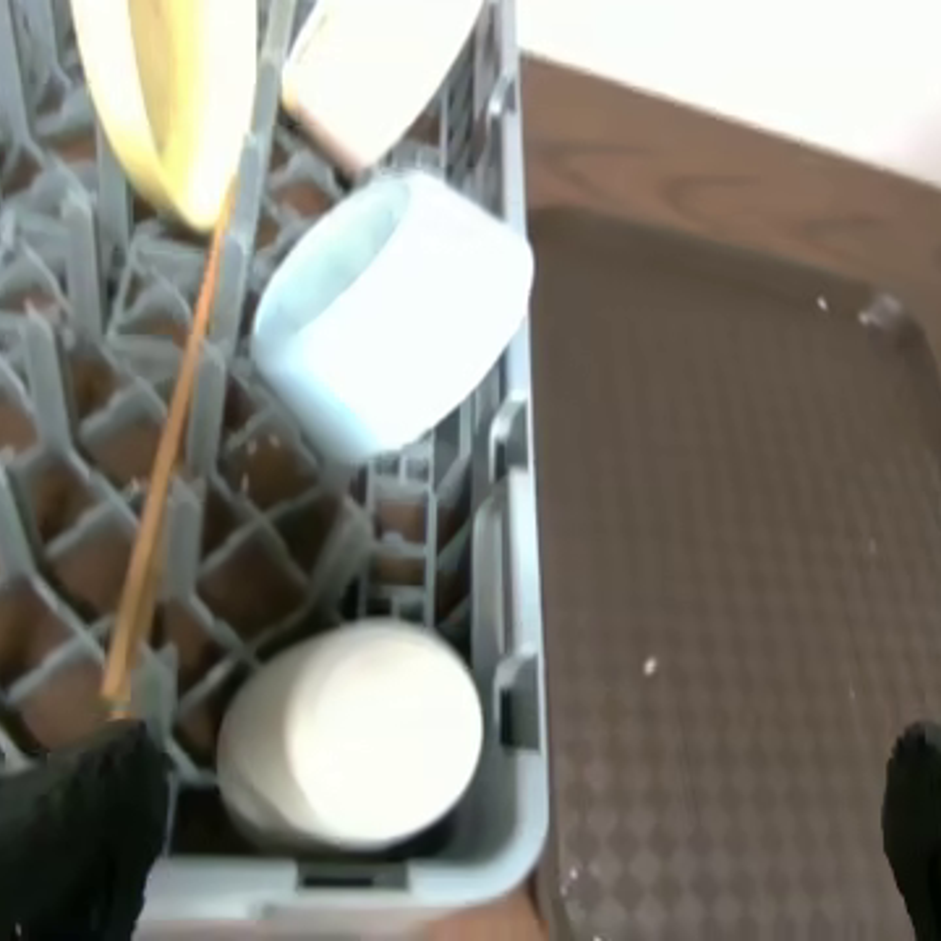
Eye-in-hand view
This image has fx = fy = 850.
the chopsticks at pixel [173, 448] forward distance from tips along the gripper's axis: 22.1 cm
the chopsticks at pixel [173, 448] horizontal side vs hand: Left
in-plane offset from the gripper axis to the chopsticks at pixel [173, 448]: 12.8 cm left, 6.1 cm down
